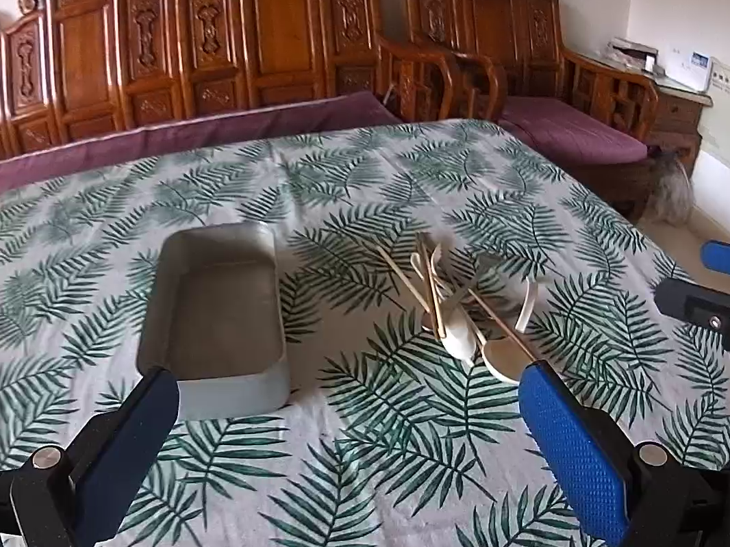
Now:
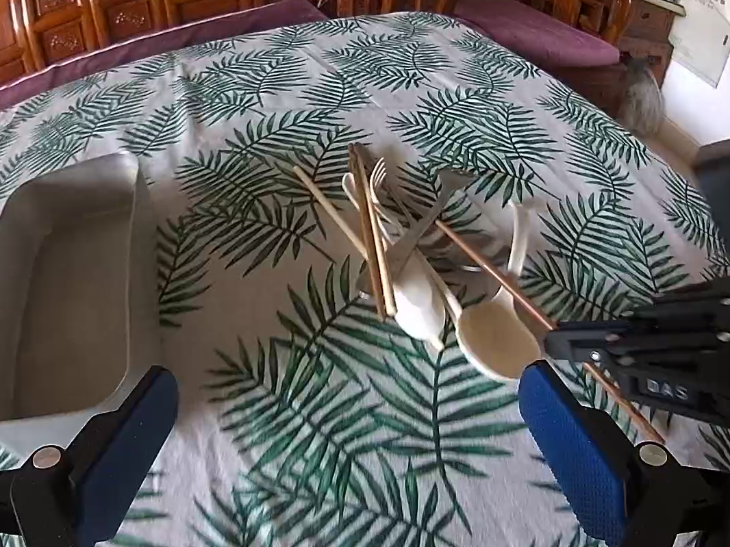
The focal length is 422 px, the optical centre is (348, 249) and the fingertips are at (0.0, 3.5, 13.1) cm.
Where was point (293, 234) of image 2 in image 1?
[377, 291]
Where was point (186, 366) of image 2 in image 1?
[305, 366]
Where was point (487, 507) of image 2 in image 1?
[497, 461]
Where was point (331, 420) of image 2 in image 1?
[400, 402]
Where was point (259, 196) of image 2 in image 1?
[352, 264]
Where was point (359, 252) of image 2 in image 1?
[422, 305]
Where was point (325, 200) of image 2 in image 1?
[399, 271]
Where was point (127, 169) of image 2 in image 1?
[262, 235]
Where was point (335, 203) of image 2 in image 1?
[406, 273]
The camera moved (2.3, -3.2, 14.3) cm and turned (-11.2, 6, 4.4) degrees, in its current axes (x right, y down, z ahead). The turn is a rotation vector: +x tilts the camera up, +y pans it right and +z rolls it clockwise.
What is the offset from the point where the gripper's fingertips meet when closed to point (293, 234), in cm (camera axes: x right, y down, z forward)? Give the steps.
Same point in image 1: (377, 291)
Lens distortion: small
With the camera's turn undone = (377, 291) rotated by (11.2, -6, -4.4) degrees = (333, 208)
Disparity in x = 333 - 293 = 40 px
Pixels from centre = 333 - 348 = -15 px
Depth = (focal length × move right - pixels from centre × move ahead) / disparity = (422 × 2.3 - (-15) × 14.3) / 40 = (970.6 - (-214.5)) / 40 = 1185.1 / 40 = 29.6 cm
Right of the camera = (x - centre x) × depth / focal length = (293 - 348) × 29.6 / 422 = -3.9 cm
Down from the camera = (y - centre y) × depth / focal length = (234 - 249) × 29.6 / 422 = -1.1 cm
From the fingertips = (right, down, depth) - fingertips = (-3.9, -1.1, 29.6) - (0.0, 3.5, 13.1) = (-3.9, -4.6, 16.5) cm
Between the fingers? no
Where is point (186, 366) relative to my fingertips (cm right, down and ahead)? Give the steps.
Same point in image 1: (305, 366)
Lens distortion: too large to triangulate
Estimated depth ≈ 22.5 cm
Right of the camera ≈ -9.4 cm
Down from the camera ≈ 6.8 cm
From the fingertips = (right, down, depth) - fingertips = (-9.4, 6.8, 22.5) - (0.0, 3.5, 13.1) = (-9.4, 3.3, 9.4) cm
Between the fingers? no
